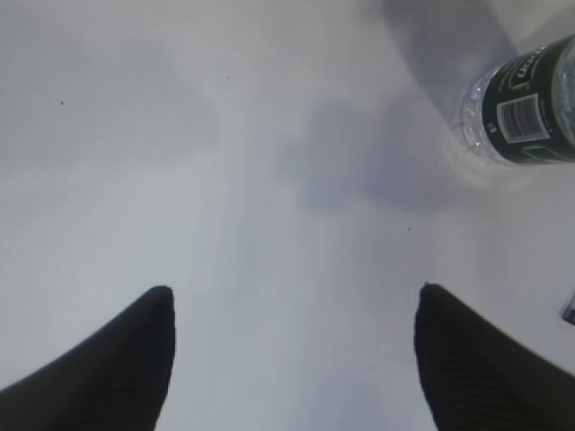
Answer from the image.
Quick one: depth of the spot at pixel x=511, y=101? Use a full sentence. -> In camera coordinates, the spot at pixel x=511, y=101 has a depth of 0.213 meters.
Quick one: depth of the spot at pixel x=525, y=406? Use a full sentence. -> In camera coordinates, the spot at pixel x=525, y=406 has a depth of 0.069 meters.
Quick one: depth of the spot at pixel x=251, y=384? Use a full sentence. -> In camera coordinates, the spot at pixel x=251, y=384 has a depth of 0.258 meters.
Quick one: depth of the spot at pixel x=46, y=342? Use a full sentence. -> In camera coordinates, the spot at pixel x=46, y=342 has a depth of 0.242 meters.
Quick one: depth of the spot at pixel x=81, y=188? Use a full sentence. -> In camera coordinates, the spot at pixel x=81, y=188 has a depth of 0.240 meters.
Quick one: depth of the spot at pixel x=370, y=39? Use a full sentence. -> In camera coordinates, the spot at pixel x=370, y=39 has a depth of 0.257 meters.
